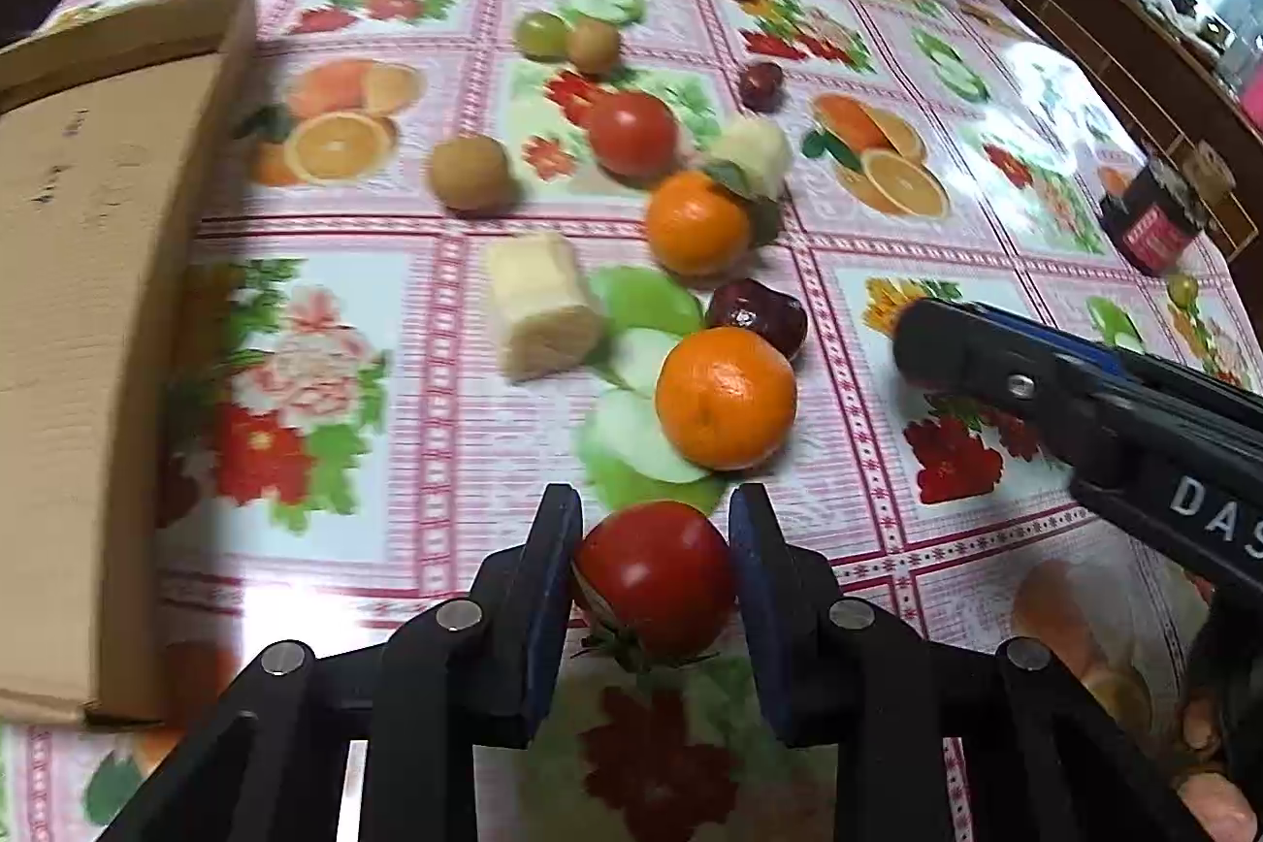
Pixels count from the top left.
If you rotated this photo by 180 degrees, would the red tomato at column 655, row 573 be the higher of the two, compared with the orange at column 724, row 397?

yes

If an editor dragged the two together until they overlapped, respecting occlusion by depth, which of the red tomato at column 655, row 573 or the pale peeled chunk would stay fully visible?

the red tomato

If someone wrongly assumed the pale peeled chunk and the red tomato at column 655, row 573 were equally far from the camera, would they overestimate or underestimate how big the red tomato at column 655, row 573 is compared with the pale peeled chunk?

overestimate

